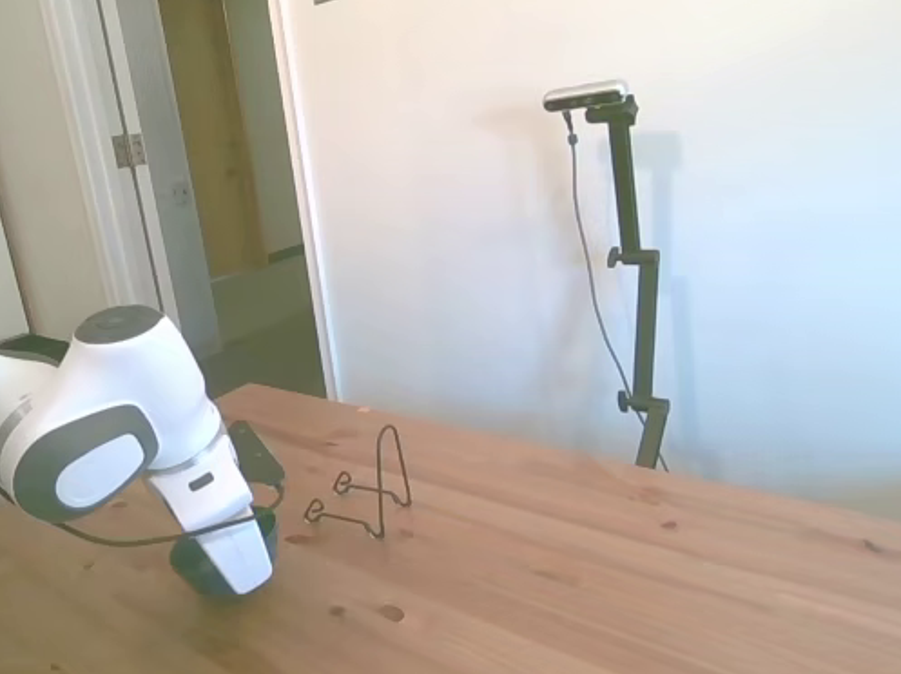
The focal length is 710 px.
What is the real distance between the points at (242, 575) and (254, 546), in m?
0.03
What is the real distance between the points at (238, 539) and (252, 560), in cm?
2.7
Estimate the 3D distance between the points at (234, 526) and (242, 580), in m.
0.05
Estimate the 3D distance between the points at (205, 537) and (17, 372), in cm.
21.6
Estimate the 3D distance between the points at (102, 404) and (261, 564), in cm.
20.2
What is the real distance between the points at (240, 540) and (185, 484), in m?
0.07
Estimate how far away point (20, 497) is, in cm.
53.1
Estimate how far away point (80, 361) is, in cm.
55.6
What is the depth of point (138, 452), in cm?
56.5
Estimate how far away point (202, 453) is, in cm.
61.9
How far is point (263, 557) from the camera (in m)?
0.62
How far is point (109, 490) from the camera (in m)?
0.56
